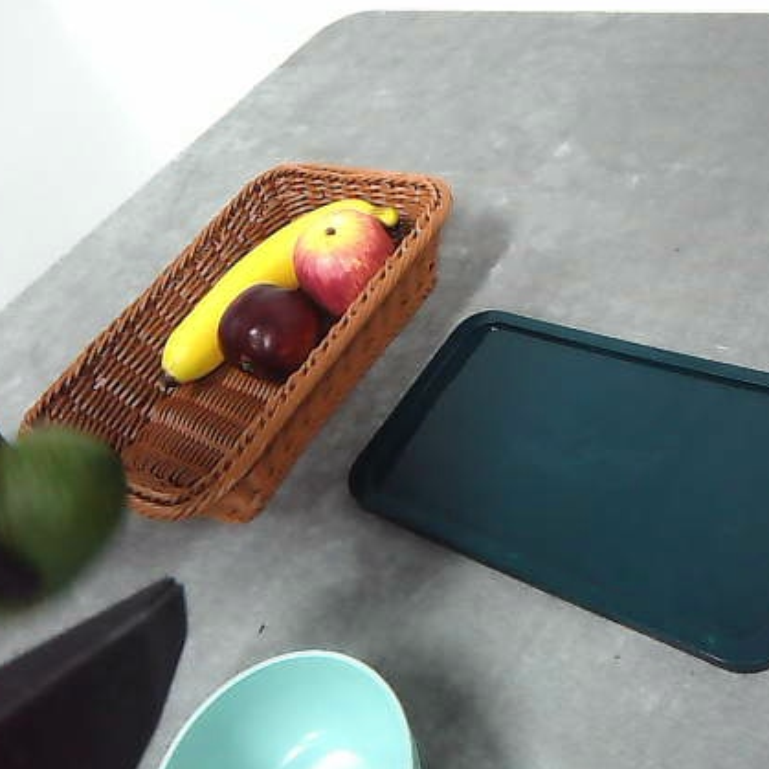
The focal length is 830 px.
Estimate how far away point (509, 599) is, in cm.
42.5
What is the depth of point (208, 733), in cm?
37.0
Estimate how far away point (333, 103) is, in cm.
84.4
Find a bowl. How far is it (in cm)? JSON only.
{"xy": [279, 755], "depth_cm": 38.9}
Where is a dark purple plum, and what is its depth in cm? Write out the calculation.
Pixel: (268, 327)
Endpoints: (242, 366), (298, 291)
Size in the image = sqrt((298 - 242)**2 + (366 - 291)**2) = 94 px
Physical size ~ 6.1 cm
Distance = focal length * physical size / size in the image = 830 * 6.1 / 94 = 53.9 cm
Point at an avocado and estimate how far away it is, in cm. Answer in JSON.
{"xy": [43, 503], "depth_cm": 28.1}
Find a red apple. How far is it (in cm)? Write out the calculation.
Pixel: (342, 257)
Endpoints: (305, 293), (373, 215)
Size in the image = sqrt((373 - 305)**2 + (293 - 215)**2) = 103 px
Physical size ~ 6.9 cm
Distance = focal length * physical size / size in the image = 830 * 6.9 / 103 = 55.6 cm
